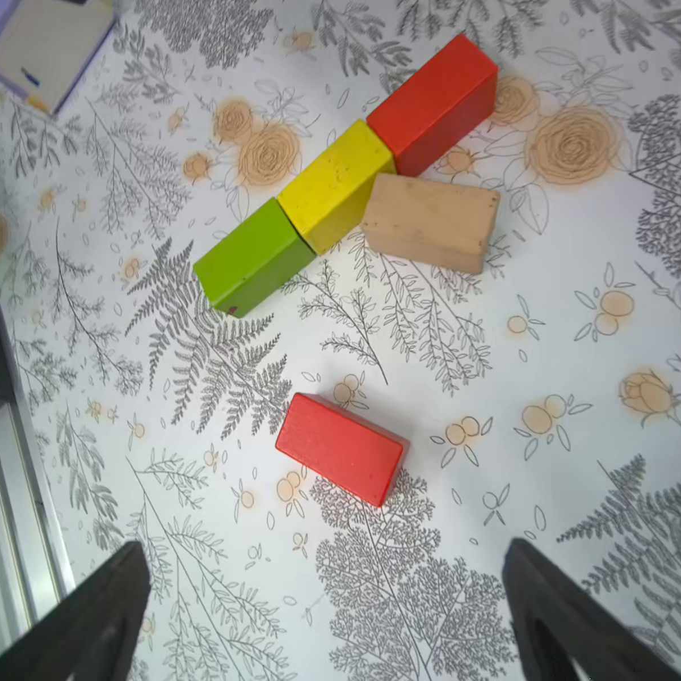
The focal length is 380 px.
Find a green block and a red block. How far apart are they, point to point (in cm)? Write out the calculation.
Green block: pixel (256, 259), depth ≈ 21.7 cm
Red block: pixel (445, 100), depth ≈ 19.6 cm
Gap in the image plane ≈ 12.3 cm
Depth gap = 21.7 − 19.6 = 2.1 cm
Total distance = √(gap in the image plane² + depth gap²) = √(12.3² + 2.1²) = 12.5 cm
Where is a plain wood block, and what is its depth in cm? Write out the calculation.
Pixel: (426, 221)
Edge pixels: (367, 205), (490, 234)
Size in the image = √((490 − 367)² + (234 − 205)²) = 126 px
Real size ≈ 6.2 cm
Distance = focal length × real size / size in the image = 380 × 6.2 / 126 = 18.7 cm
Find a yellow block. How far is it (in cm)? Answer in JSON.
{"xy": [324, 200], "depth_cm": 21.0}
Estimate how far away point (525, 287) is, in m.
0.194
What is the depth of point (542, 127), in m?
0.204
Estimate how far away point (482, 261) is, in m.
0.188
